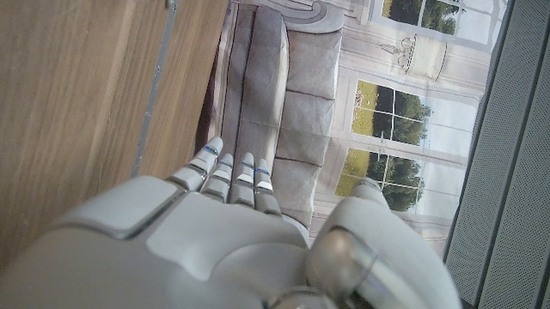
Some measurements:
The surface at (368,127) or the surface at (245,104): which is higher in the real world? The surface at (368,127).
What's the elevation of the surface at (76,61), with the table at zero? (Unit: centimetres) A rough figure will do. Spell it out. Zero centimetres.
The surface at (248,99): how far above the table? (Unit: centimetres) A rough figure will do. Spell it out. Twelve centimetres.
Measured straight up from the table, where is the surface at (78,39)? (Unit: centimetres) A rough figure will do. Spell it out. Zero centimetres.
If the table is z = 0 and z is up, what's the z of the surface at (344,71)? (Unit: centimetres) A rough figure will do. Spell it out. Thirty-seven centimetres.
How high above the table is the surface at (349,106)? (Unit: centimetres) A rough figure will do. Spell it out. Forty-one centimetres.
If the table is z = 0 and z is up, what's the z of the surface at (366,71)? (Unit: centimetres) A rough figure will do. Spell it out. Forty-four centimetres.
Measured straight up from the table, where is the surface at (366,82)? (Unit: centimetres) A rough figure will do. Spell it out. Forty-five centimetres.
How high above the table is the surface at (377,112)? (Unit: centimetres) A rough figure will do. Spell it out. Fifty centimetres.
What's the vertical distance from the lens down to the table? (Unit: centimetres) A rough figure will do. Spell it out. Sixteen centimetres.
